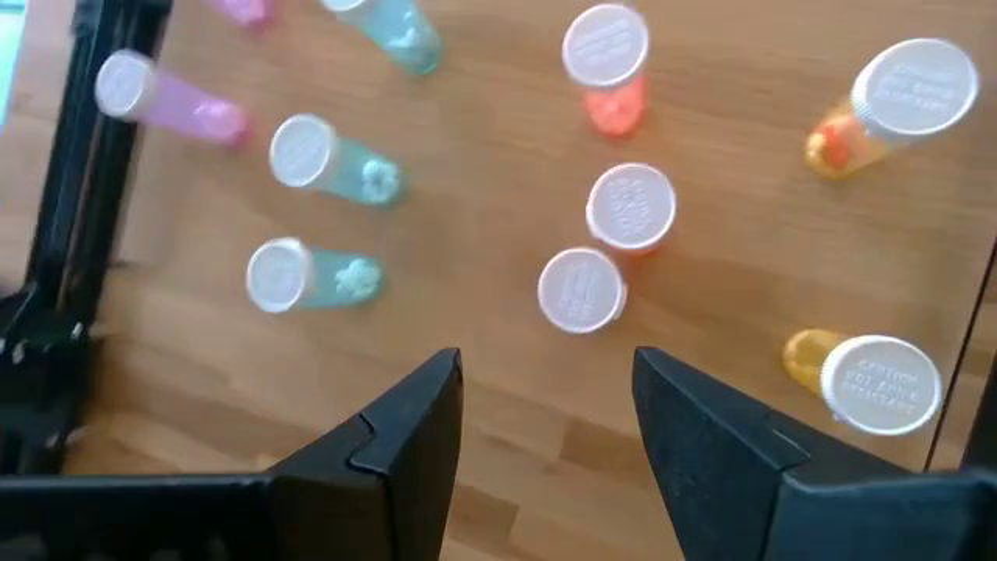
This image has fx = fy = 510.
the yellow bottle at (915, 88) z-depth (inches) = 5.2
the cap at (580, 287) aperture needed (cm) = 2.6
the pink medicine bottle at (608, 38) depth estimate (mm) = 155
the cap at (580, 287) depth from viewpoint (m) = 0.156
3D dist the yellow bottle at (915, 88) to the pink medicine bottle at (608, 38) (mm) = 84
